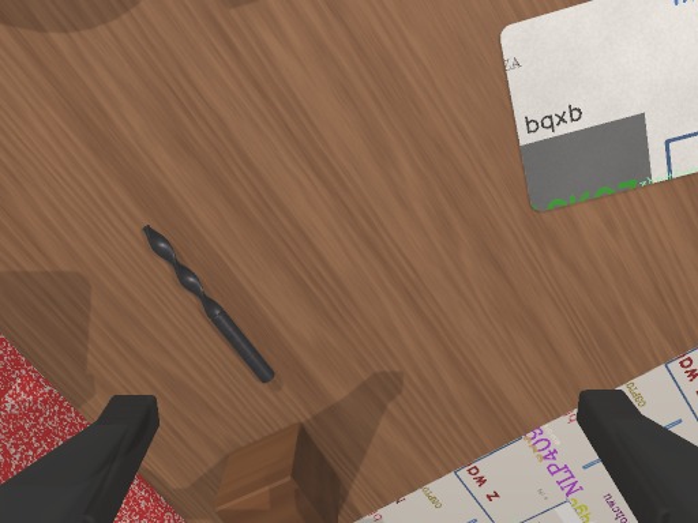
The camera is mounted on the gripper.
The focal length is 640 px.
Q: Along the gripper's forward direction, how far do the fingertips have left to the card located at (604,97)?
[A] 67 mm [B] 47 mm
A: [A] 67 mm
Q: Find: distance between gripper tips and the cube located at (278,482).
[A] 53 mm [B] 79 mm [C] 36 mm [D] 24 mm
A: [B] 79 mm
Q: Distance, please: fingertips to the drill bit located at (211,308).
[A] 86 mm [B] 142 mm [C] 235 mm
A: [A] 86 mm
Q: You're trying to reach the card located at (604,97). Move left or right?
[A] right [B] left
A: [A] right
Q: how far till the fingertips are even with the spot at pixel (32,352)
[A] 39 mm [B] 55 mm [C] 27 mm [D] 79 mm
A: [D] 79 mm
